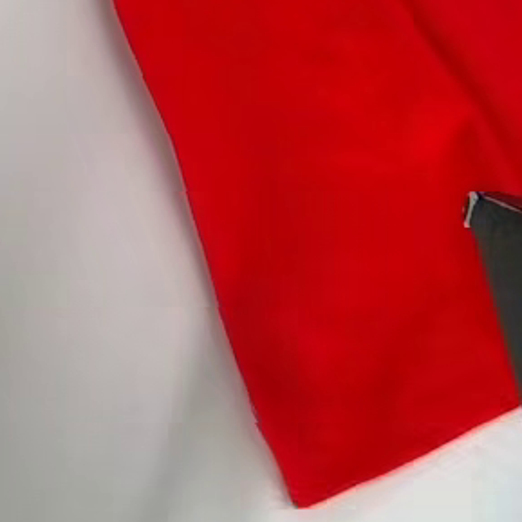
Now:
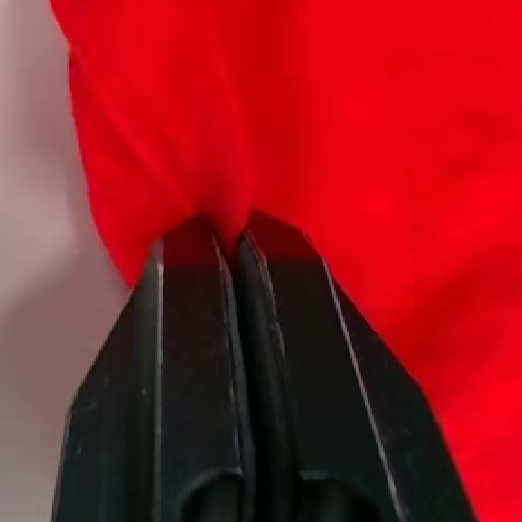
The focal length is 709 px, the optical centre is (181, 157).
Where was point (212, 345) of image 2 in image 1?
on the gripper
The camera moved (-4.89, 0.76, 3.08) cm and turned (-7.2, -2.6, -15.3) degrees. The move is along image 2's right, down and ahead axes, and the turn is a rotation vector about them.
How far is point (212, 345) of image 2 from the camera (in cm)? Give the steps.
In image 1: it moves with the camera, so can't triangulate
Estimated depth ~ 6.5 cm
